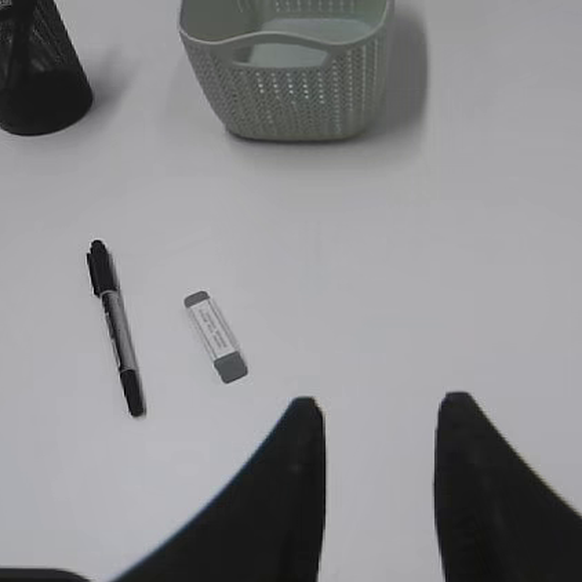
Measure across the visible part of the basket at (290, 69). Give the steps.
Real span ≈ 13.5 cm
Opposite edges: (193, 70), (386, 70)
Span in the image = 386 − 193 = 193 px
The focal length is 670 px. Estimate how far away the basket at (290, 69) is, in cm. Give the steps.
Depth = focal length × real span / span in the image = 670 × 13.5 / 193 = 46.9 cm
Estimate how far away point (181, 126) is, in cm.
52.8
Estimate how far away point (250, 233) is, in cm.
45.8
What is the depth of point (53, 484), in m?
0.353
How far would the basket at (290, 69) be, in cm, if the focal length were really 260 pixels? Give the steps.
Depth = focal length × real span / span in the image = 260 × 13.5 / 193 = 18.2 cm
